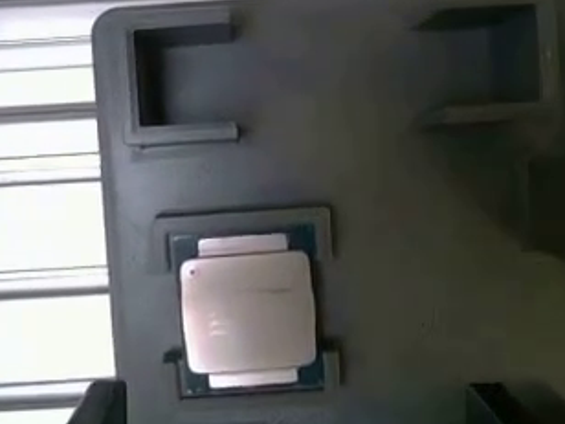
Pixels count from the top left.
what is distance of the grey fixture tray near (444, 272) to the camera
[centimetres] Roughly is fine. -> around 25 centimetres
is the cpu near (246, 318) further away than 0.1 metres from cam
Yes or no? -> yes
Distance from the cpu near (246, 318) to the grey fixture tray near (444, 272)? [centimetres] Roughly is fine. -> around 7 centimetres
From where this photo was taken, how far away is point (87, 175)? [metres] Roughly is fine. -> around 0.24 metres
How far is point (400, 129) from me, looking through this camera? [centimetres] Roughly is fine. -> around 24 centimetres
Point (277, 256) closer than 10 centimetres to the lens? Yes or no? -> no
